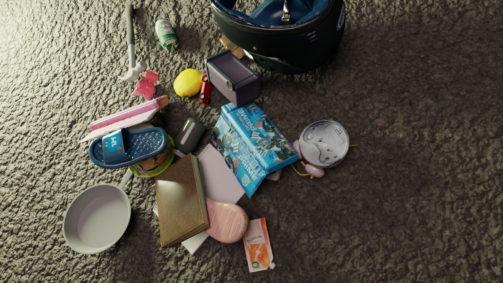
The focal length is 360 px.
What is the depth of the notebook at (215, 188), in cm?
97.2
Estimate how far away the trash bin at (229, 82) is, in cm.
96.6
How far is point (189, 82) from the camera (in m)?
1.046
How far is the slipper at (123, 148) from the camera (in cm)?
92.5
